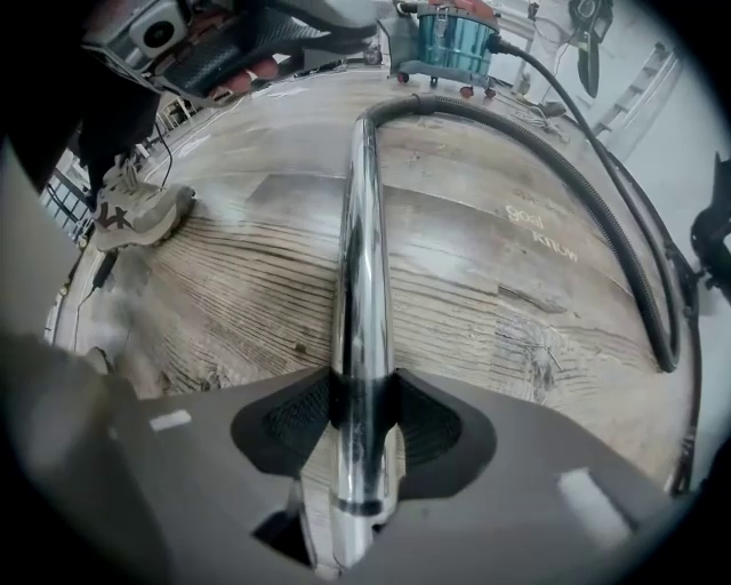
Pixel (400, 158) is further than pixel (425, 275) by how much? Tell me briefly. 6.5cm more distance.
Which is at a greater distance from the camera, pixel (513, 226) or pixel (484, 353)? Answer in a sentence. Pixel (513, 226) sits farther back.
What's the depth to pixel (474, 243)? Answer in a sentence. It's 14.5cm away.
